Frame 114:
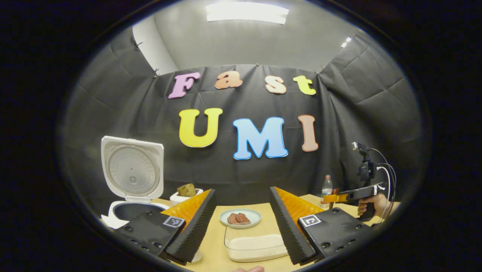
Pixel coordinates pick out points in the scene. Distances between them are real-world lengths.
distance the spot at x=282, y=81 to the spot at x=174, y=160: 47.0 in
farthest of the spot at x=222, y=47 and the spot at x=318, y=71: the spot at x=222, y=47
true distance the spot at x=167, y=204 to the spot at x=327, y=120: 54.5 in
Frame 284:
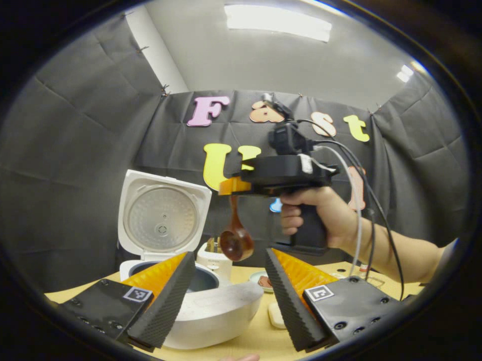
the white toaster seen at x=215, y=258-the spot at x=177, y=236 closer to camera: the spot at x=177, y=236
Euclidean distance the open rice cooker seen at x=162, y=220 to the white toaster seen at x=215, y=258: 10.9 in
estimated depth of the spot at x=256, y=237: 33.8 in
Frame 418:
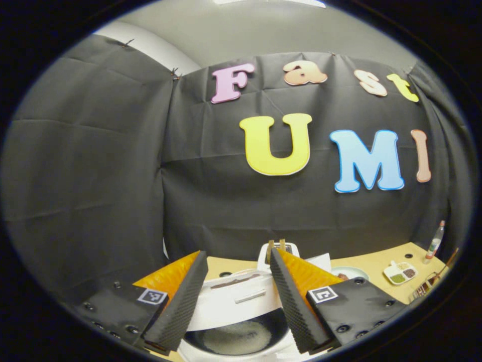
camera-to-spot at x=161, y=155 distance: 34.3 in
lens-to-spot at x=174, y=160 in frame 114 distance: 31.3 in
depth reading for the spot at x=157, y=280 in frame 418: 3.1 in
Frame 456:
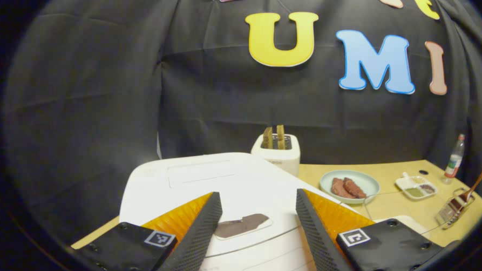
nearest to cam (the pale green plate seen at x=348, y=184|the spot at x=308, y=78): the pale green plate seen at x=348, y=184
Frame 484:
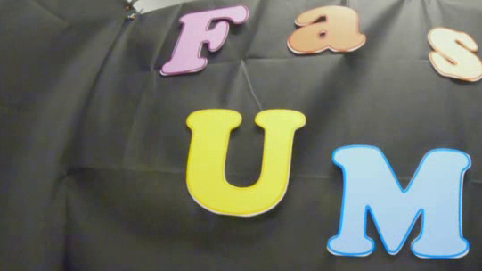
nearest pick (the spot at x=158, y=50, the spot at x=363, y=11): the spot at x=363, y=11
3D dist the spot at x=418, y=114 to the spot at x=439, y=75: 6.9 in
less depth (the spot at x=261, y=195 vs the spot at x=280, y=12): the spot at x=261, y=195
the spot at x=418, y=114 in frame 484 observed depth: 26.3 in
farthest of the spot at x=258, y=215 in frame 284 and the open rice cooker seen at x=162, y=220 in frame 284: the spot at x=258, y=215 in frame 284
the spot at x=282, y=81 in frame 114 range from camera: 38.0 in
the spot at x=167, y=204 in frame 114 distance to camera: 24.7 in
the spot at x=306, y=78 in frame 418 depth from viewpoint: 26.0 in
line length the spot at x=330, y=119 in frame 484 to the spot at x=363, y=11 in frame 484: 19.1 in
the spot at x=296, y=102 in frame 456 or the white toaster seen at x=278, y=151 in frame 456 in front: the white toaster seen at x=278, y=151 in frame 456
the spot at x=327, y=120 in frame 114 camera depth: 28.9 in
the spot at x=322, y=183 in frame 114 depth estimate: 25.9 in
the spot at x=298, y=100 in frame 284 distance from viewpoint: 42.7 in
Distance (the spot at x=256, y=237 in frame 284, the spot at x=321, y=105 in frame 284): 48.4 in
